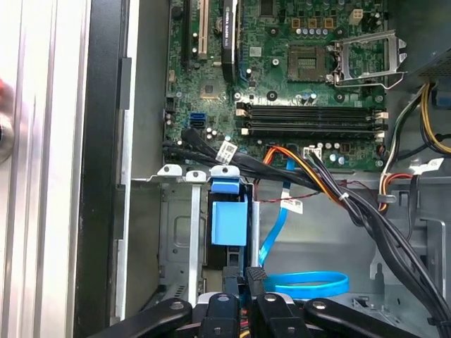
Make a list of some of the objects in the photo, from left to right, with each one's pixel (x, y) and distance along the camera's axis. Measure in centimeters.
- blue flat cable: [270, 240], 25.6 cm
- green motherboard: [282, 59], 31.5 cm
- blue flat cable: [336, 283], 17.8 cm
- metal CPU socket bracket: [341, 48], 30.6 cm
- black cable bundle: [394, 249], 20.5 cm
- yellow and black cable: [437, 146], 27.0 cm

